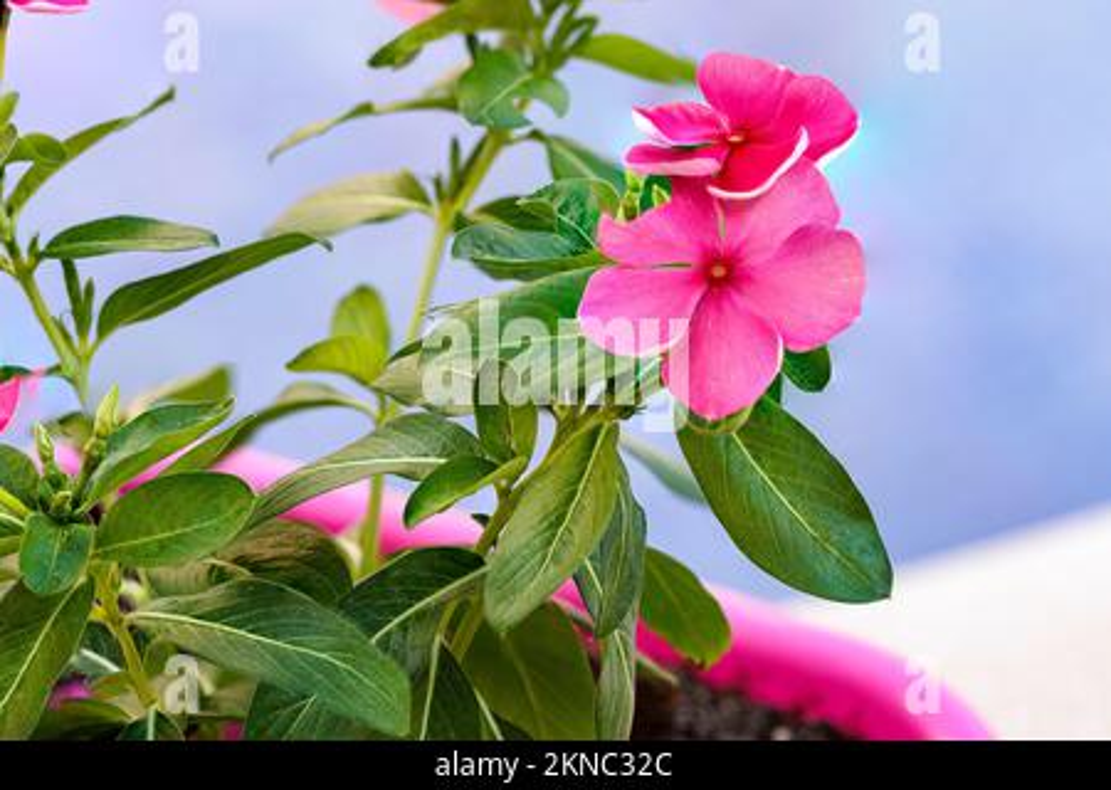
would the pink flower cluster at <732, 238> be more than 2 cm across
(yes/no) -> yes
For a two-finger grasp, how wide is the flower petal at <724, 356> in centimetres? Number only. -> 1.8
